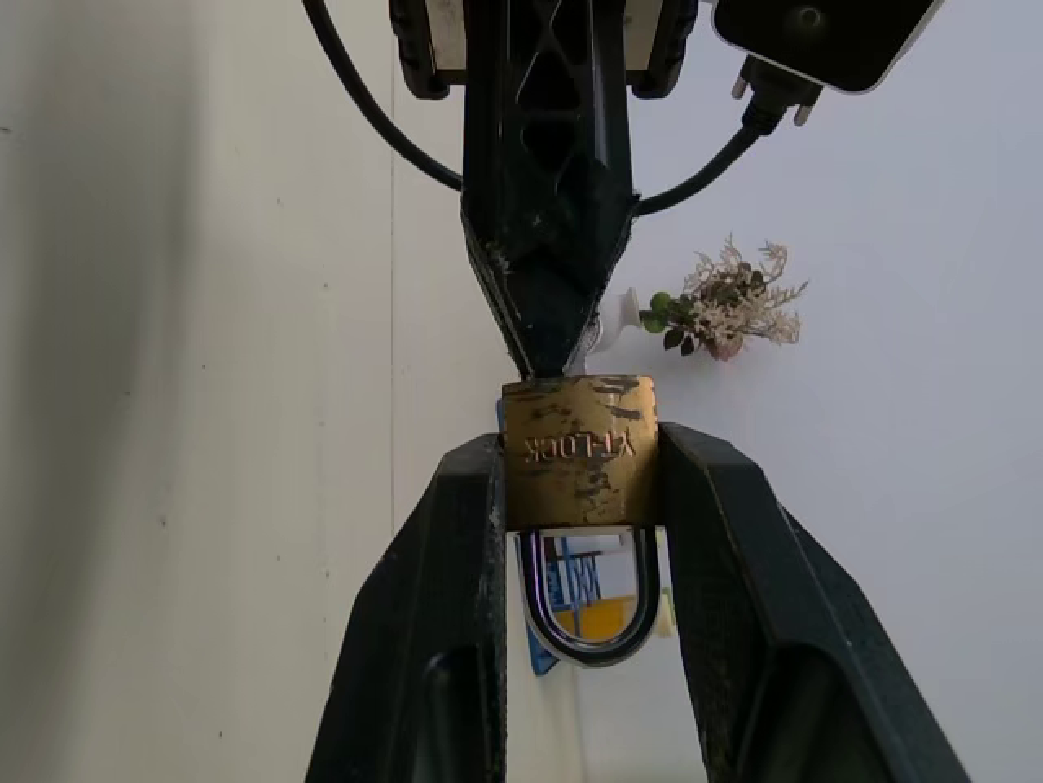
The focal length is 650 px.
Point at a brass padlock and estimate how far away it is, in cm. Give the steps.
Location: (580, 436)
Edge pixels: (506, 454), (657, 450)
Apparent span = sqrt((657 - 506)**2 + (454 - 450)**2) = 151 px
Physical span ~ 2.3 cm
Distance = focal length * physical span / apparent span = 650 * 2.3 / 151 = 9.9 cm
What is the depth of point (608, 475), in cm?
9.4
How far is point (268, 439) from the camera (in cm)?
24.9
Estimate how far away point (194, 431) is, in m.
0.213
